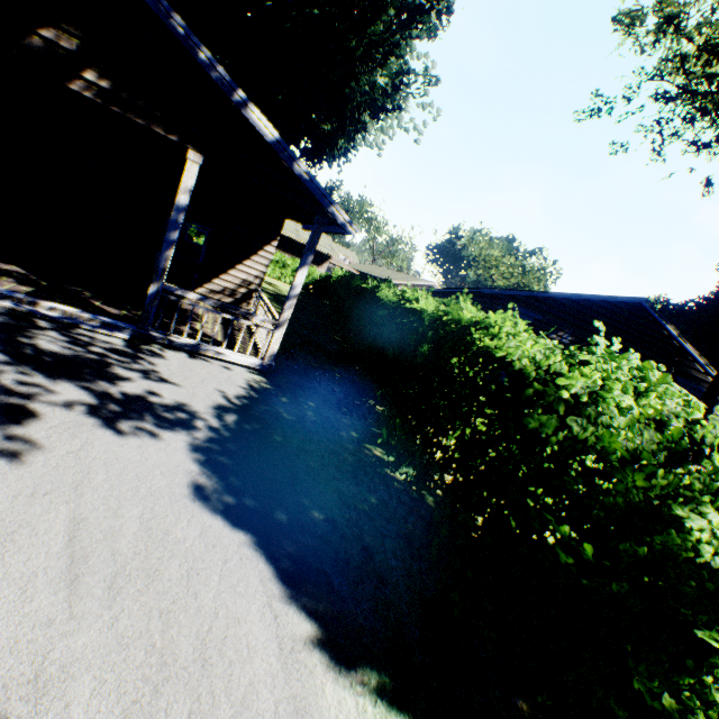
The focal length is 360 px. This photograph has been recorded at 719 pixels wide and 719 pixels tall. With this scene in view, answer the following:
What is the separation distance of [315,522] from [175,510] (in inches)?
57.9

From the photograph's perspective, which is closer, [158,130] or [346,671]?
[346,671]

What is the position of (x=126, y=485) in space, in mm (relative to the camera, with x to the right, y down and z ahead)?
(-2262, 1226, 3488)

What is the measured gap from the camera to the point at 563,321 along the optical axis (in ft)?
51.6

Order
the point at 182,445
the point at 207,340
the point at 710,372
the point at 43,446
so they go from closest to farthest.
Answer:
the point at 43,446 < the point at 182,445 < the point at 207,340 < the point at 710,372

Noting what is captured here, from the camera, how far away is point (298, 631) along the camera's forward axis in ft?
9.27

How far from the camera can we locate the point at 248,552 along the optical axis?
3.34 m

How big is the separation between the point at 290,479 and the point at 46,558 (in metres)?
2.51

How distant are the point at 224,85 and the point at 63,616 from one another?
6.94 meters

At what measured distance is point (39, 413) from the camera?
3934 millimetres

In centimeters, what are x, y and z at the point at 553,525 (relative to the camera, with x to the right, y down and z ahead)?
(139, 119, 258)

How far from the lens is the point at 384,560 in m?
3.99

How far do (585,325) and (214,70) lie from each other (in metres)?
16.1

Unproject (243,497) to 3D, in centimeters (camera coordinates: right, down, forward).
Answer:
(-130, 154, 401)

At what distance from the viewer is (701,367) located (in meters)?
15.8

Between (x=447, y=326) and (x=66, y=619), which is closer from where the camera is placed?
(x=66, y=619)

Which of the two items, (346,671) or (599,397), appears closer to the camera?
(346,671)

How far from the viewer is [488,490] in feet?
10.9

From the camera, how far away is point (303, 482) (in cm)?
475

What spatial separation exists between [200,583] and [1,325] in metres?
5.31

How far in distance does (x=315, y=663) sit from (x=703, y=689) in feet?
8.14

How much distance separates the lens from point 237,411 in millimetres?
5852

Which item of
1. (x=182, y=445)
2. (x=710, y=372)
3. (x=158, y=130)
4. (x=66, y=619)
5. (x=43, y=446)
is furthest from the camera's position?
(x=710, y=372)
